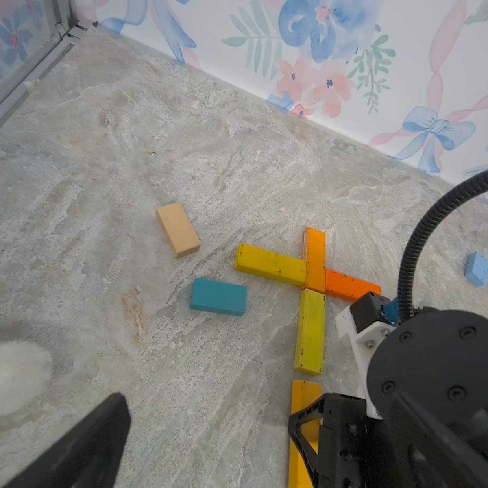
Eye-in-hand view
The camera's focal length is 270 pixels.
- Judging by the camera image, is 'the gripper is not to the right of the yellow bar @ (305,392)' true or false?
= true
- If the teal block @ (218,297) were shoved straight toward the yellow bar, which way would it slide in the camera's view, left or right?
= right
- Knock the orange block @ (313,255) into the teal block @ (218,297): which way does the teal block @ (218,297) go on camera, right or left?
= left
